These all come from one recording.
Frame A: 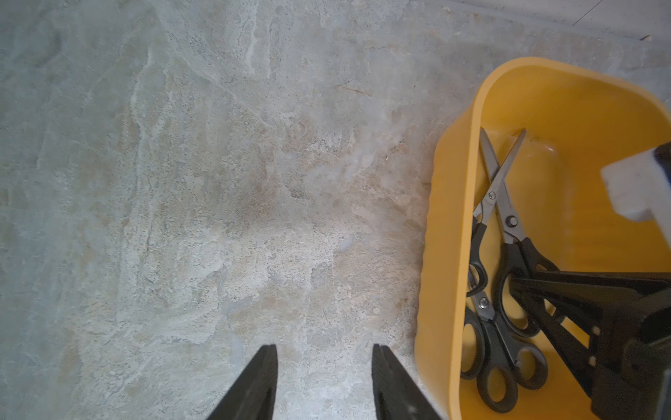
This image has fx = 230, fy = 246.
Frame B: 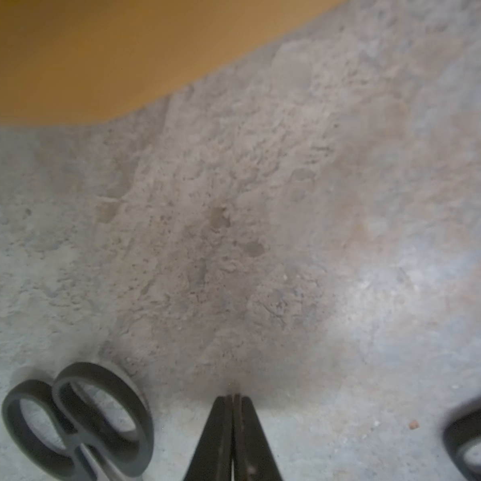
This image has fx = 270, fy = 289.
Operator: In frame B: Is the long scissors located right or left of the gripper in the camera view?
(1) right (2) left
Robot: 2
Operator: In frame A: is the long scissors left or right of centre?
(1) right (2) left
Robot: 1
